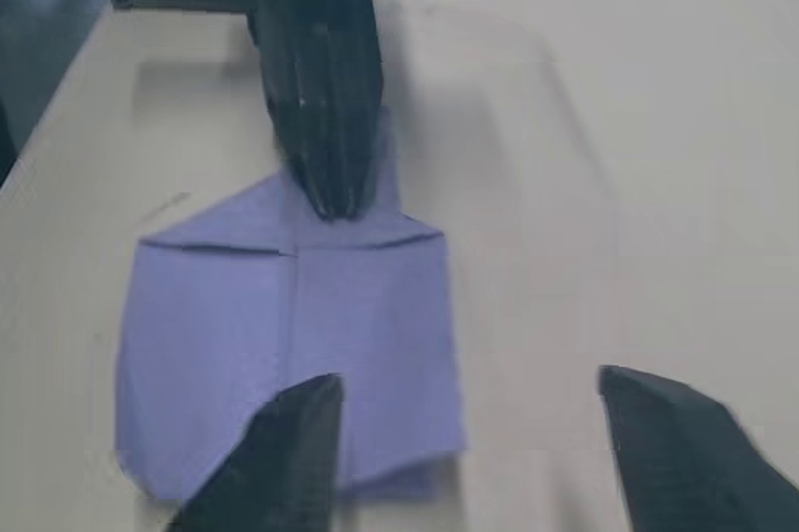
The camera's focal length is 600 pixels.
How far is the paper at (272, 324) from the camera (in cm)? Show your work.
Physical size: about 7.3 cm
Endpoints: (121, 338), (449, 308)
Size in the image = sqrt((449 - 121)^2 + (338 - 308)^2) = 329 px
Distance from the camera = focal length * physical size / size in the image = 600 * 7.3 / 329 = 13.3 cm
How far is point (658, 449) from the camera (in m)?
0.08
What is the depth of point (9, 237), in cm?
13.8
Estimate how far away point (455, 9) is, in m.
0.24
